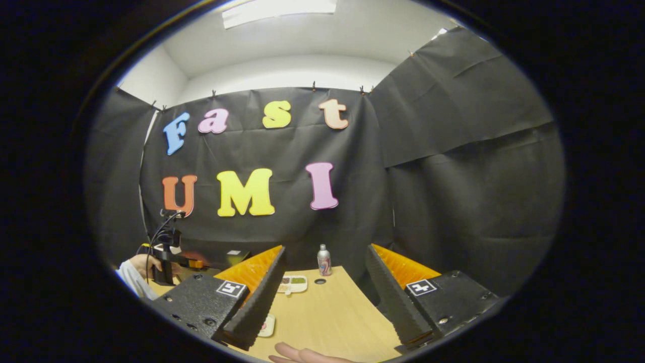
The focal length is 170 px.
<question>Where in the image can you see the bottle?</question>
<answer>(323, 260)</answer>
<question>Are the camera and the surface at (366, 84) more than 83cm apart? (Y/N)</question>
<answer>Y</answer>
<question>How far is the surface at (236, 127) from where the picture was taken?</question>
<answer>roughly 89.0cm</answer>
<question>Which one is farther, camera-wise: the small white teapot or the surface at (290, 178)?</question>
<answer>The camera can't see the small white teapot from here.</answer>
